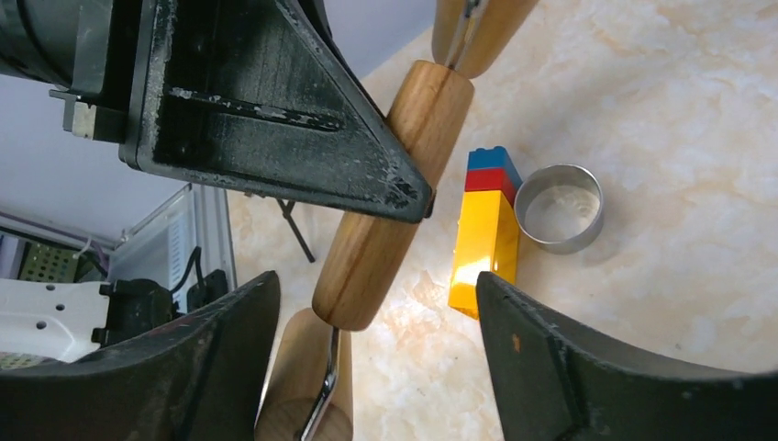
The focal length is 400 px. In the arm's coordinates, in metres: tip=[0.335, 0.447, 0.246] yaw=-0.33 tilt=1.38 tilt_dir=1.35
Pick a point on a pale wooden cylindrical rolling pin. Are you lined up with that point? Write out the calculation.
Pale wooden cylindrical rolling pin: at (301, 358)
Spot straight below the gripper: (378, 277)
Offset right in the image ~ -0.012 m
Offset up in the image ~ -0.032 m
Image right, in the arm's axes = (cos(yaw), sin(yaw)) = (cos(-0.33), sin(-0.33)) = (0.946, -0.324)
Image up, in the arm's axes = (-sin(yaw), cos(yaw)) = (0.324, 0.946)
Move = offset right * image right + offset up * image up = -0.012 * (0.946, -0.324) + (-0.032) * (0.324, 0.946) = (-0.022, -0.026) m
New position = tip + move = (0.335, 0.447) + (-0.022, -0.026) = (0.313, 0.421) m
Distance to move = sqrt((-0.022)**2 + (-0.026)**2) = 0.034 m
Lined up (within 0.02 m)? 0.034 >= 0.02, so no
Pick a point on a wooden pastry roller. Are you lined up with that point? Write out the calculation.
Wooden pastry roller: at (476, 23)
Spot straight below the gripper: (378, 277)
Offset right in the image ~ 0.057 m
Offset up in the image ~ 0.049 m
Image right, in the arm's axes = (cos(yaw), sin(yaw)) = (cos(-0.33), sin(-0.33)) = (0.946, -0.324)
Image up, in the arm's axes = (-sin(yaw), cos(yaw)) = (0.324, 0.946)
Move = offset right * image right + offset up * image up = 0.057 * (0.946, -0.324) + 0.049 * (0.324, 0.946) = (0.070, 0.028) m
New position = tip + move = (0.335, 0.447) + (0.070, 0.028) = (0.405, 0.475) m
Distance to move = sqrt(0.070**2 + 0.028**2) = 0.075 m
Lined up (within 0.02 m)? 0.075 >= 0.02, so no
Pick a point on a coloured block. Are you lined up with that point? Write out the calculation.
Coloured block: at (487, 234)
Spot straight below the gripper: (378, 277)
Offset right in the image ~ 0.007 m
Offset up in the image ~ 0.084 m
Image right, in the arm's axes = (cos(yaw), sin(yaw)) = (cos(-0.33), sin(-0.33)) = (0.946, -0.324)
Image up, in the arm's axes = (-sin(yaw), cos(yaw)) = (0.324, 0.946)
Move = offset right * image right + offset up * image up = 0.007 * (0.946, -0.324) + 0.084 * (0.324, 0.946) = (0.034, 0.077) m
New position = tip + move = (0.335, 0.447) + (0.034, 0.077) = (0.369, 0.524) m
Distance to move = sqrt(0.034**2 + 0.077**2) = 0.084 m
Lined up (within 0.02 m)? 0.084 >= 0.02, so no
